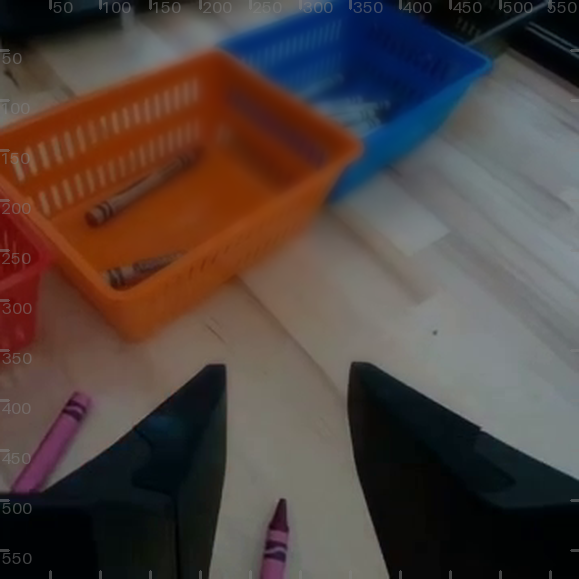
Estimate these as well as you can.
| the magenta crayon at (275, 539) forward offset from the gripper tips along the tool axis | 2.1 inches |
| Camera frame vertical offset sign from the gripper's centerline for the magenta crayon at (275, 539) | down |
